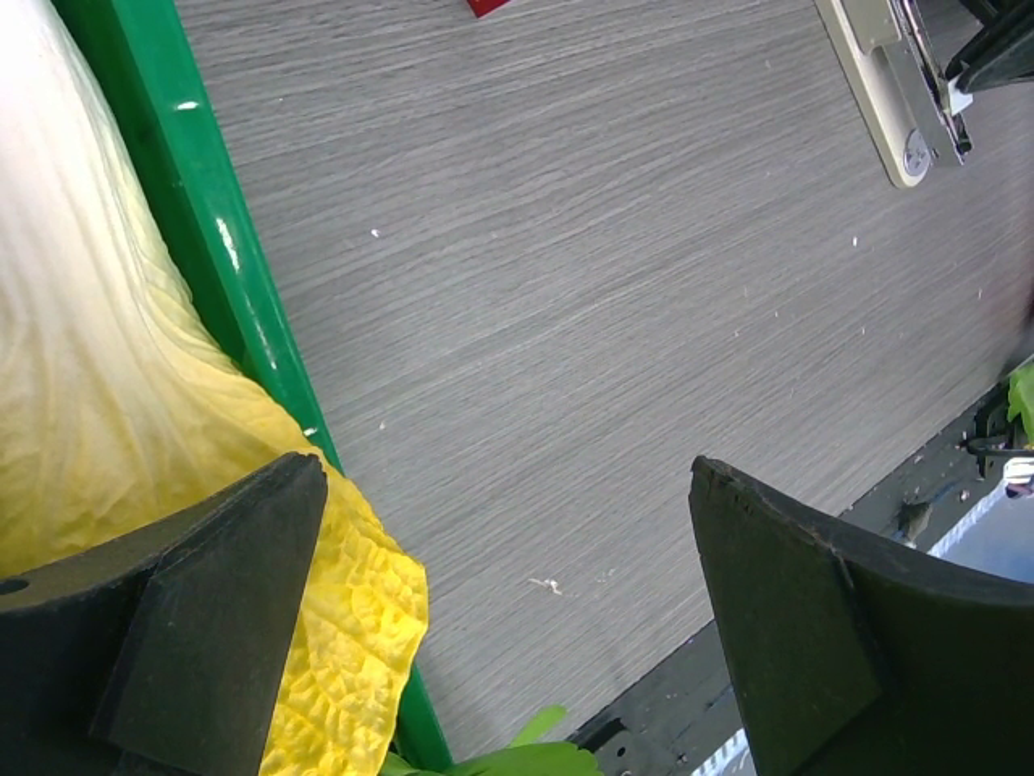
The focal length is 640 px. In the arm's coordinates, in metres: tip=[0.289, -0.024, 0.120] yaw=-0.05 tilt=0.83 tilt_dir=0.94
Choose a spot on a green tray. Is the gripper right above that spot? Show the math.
Green tray: pixel (134, 44)
Going straight down, the gripper lands at: (359, 386)
Gap right in the image ≈ -0.065 m
Gap up in the image ≈ 0.092 m
Image right, in the arm's axes = (cos(yaw), sin(yaw)) = (cos(-0.05), sin(-0.05)) = (0.999, -0.050)
Image up, in the arm's axes = (-sin(yaw), cos(yaw)) = (0.050, 0.999)
Move = gap right × image right + gap up × image up = -0.065 × (0.999, -0.050) + 0.092 × (0.050, 0.999) = (-0.060, 0.095) m
New position = tip + move = (0.289, -0.024) + (-0.060, 0.095) = (0.229, 0.071) m
Length of the move = √((-0.060)² + 0.095²) = 0.112 m
Lined up (within 0.02 m)? 0.112 ≥ 0.02, so no
